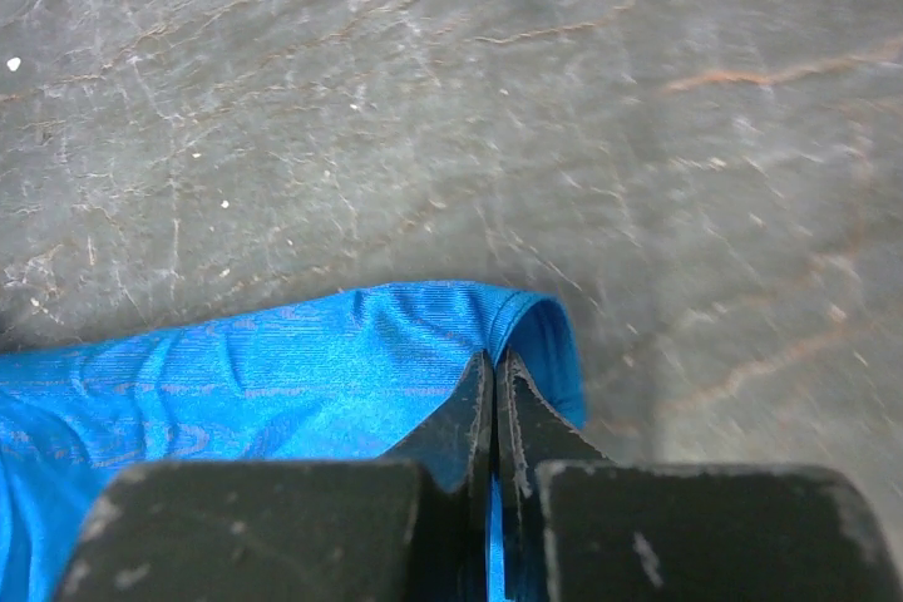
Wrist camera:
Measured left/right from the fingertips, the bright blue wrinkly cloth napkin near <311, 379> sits 6 centimetres left.
